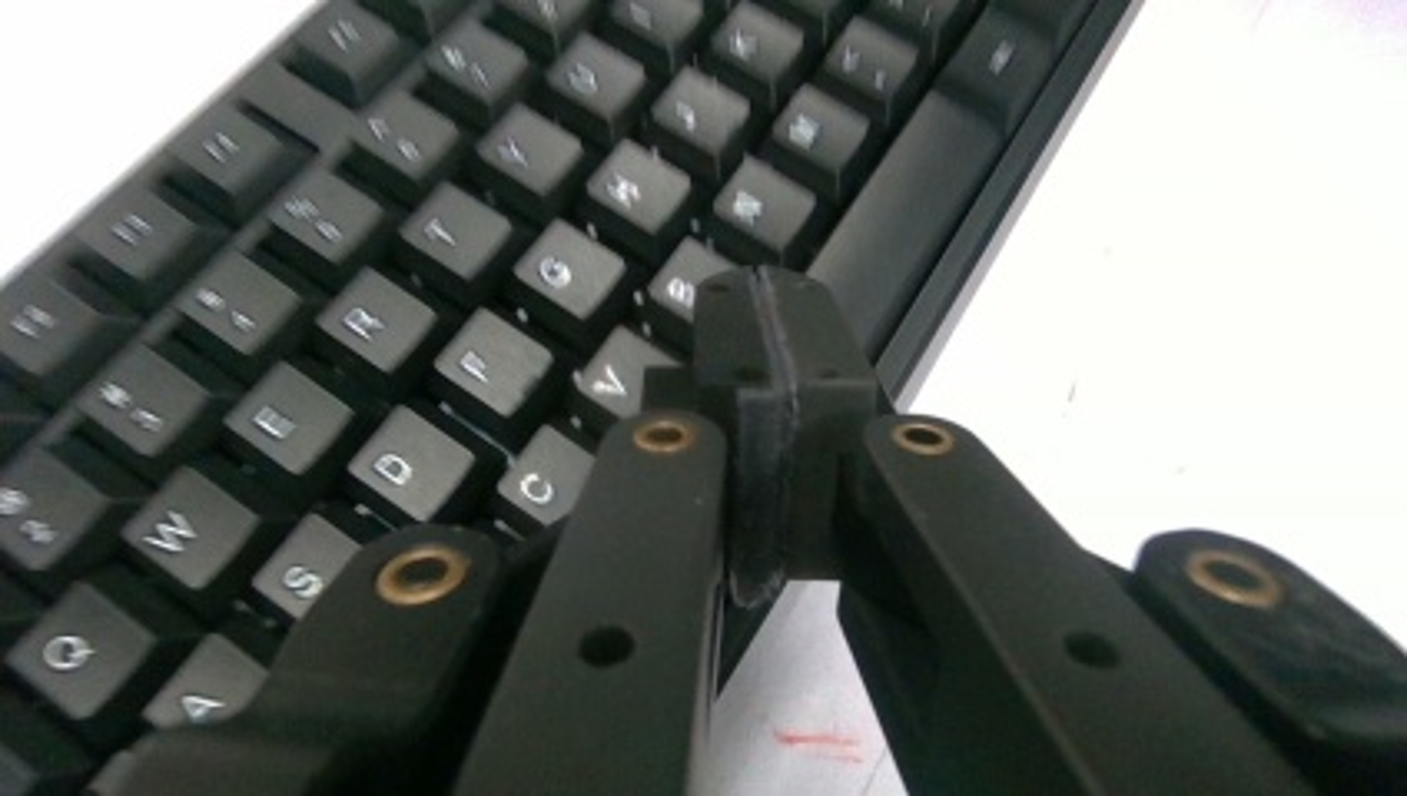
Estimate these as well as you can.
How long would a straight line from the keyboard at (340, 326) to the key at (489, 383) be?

approximately 1.0 in

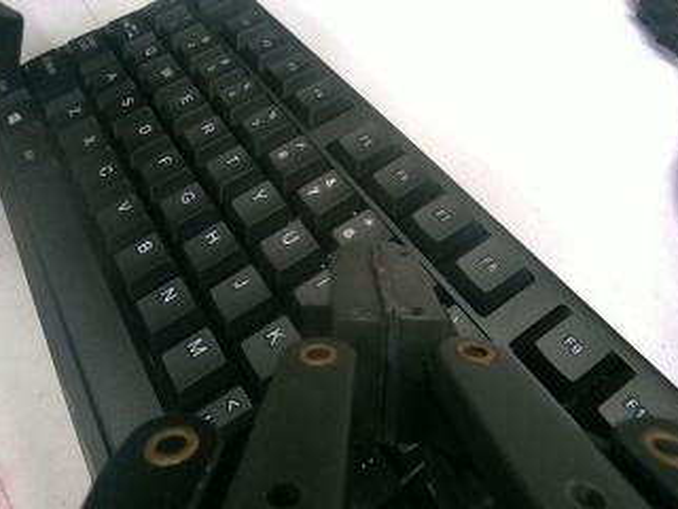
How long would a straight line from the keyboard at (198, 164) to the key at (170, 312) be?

approximately 2.2 in

